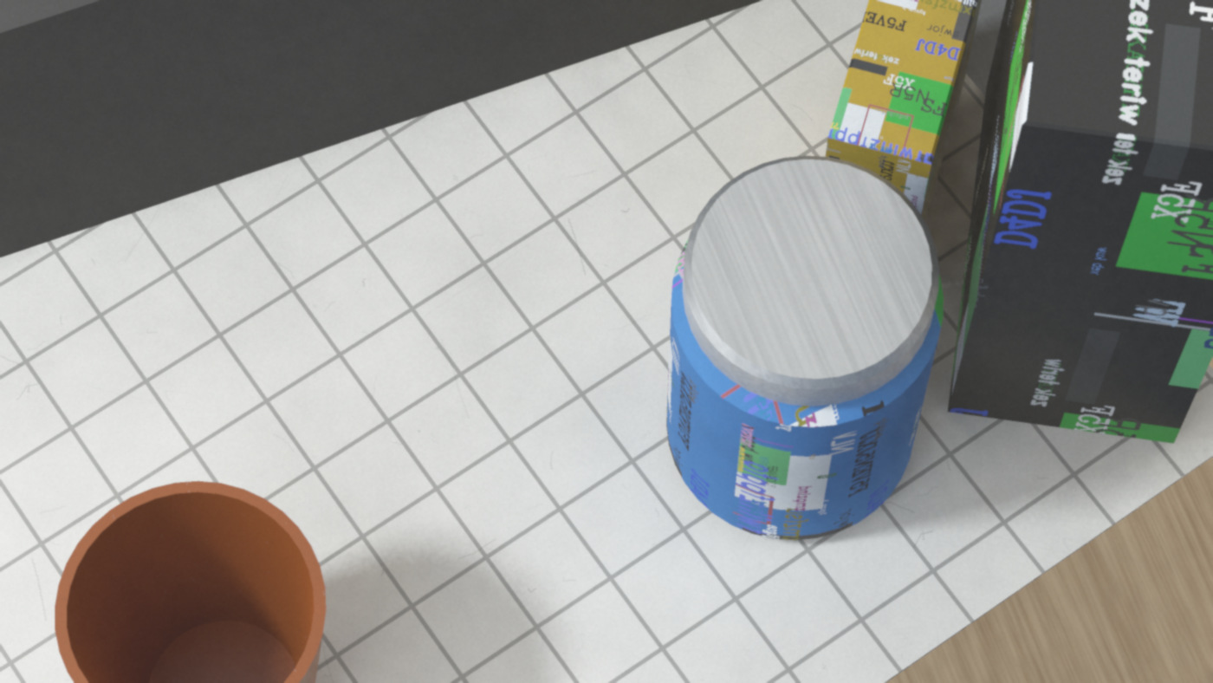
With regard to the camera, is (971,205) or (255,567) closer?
(255,567)

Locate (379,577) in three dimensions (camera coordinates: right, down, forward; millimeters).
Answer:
(-62, 64, 878)

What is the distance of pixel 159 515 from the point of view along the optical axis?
31.98 inches

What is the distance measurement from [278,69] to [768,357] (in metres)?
0.178

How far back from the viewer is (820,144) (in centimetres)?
92.9

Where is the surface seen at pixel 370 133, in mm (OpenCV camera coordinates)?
(-68, -60, 930)

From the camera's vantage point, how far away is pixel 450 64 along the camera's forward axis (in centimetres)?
91.1

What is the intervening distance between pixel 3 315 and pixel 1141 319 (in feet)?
1.047

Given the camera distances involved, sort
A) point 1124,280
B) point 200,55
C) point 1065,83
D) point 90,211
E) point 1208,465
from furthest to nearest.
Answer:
point 1208,465 → point 90,211 → point 200,55 → point 1124,280 → point 1065,83

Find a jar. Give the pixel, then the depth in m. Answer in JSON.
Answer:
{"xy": [801, 346], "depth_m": 0.784}

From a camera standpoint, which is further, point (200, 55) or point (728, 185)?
point (200, 55)

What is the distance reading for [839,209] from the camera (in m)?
0.798

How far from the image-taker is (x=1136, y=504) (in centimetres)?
88.6

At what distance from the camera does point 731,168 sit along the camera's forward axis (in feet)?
3.037

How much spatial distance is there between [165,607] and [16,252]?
0.414 ft

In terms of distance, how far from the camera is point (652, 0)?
0.921 metres

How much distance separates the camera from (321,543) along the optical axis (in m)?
0.882
